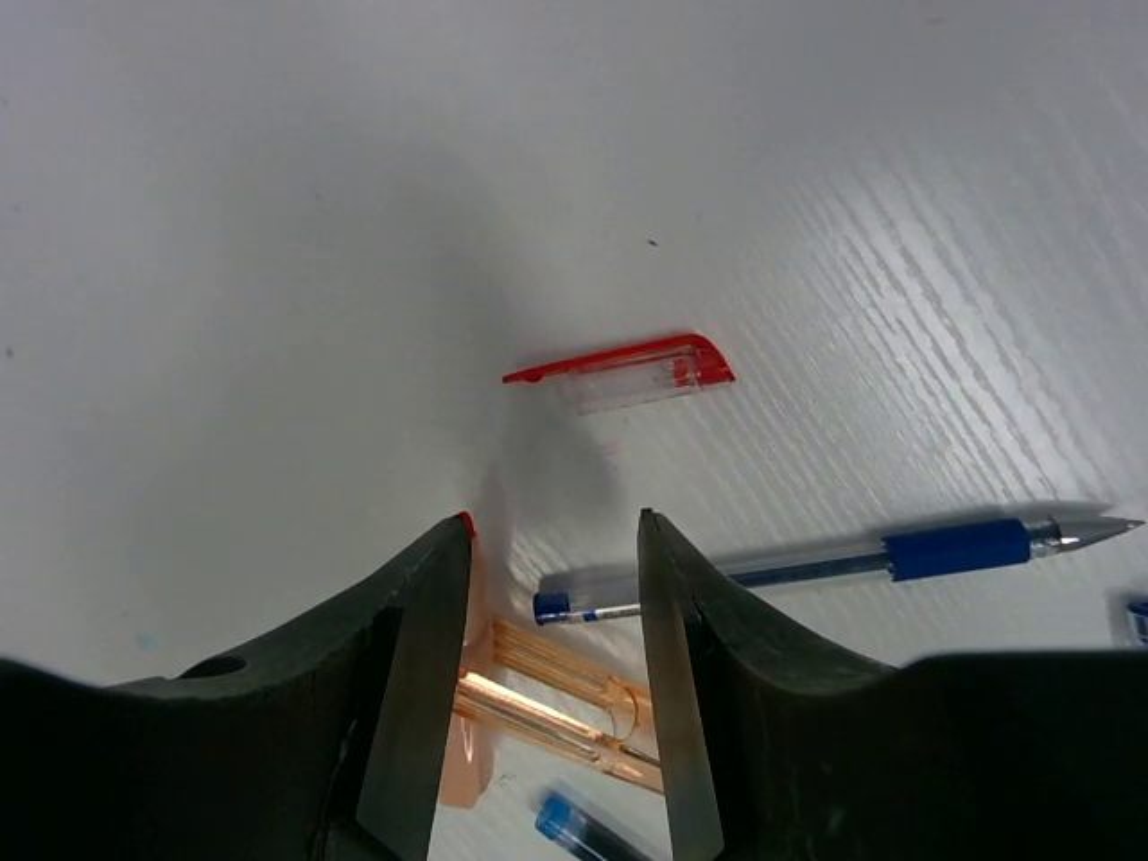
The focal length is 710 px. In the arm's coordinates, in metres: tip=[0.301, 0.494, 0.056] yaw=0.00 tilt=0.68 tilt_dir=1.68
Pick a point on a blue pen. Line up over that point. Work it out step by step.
Blue pen: at (1001, 542)
Where the gripper would land: (564, 498)
Error right in the picture ≈ 0.098 m
Error up in the picture ≈ -0.007 m
Picture right, in the arm's axes = (cos(yaw), sin(yaw)) = (cos(0.00), sin(0.00)) = (1.000, 0.000)
Picture up, in the arm's axes = (-sin(yaw), cos(yaw)) = (0.000, 1.000)
Move = error right * picture right + error up * picture up = 0.098 * (1.000, 0.000) + (-0.007) * (0.000, 1.000) = (0.098, -0.007) m
New position = tip + move = (0.301, 0.494) + (0.098, -0.007) = (0.399, 0.487) m
Length of the move = sqrt(0.098^2 + (-0.007)^2) = 0.098 m
Lined up already (within 0.02 m)? 0.098 >= 0.02, so no
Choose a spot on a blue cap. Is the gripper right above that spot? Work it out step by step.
Blue cap: at (551, 605)
Where the gripper would land: (564, 498)
Error right in the picture ≈ -0.003 m
Error up in the picture ≈ -0.027 m
Picture right, in the arm's axes = (cos(yaw), sin(yaw)) = (cos(0.00), sin(0.00)) = (1.000, 0.000)
Picture up, in the arm's axes = (-sin(yaw), cos(yaw)) = (0.000, 1.000)
Move = error right * picture right + error up * picture up = -0.003 * (1.000, 0.000) + (-0.027) * (0.000, 1.000) = (-0.003, -0.027) m
New position = tip + move = (0.301, 0.494) + (-0.003, -0.027) = (0.298, 0.467) m
Length of the move = sqrt((-0.003)^2 + (-0.027)^2) = 0.027 m
Lined up (within 0.02 m)? 0.027 >= 0.02, so no
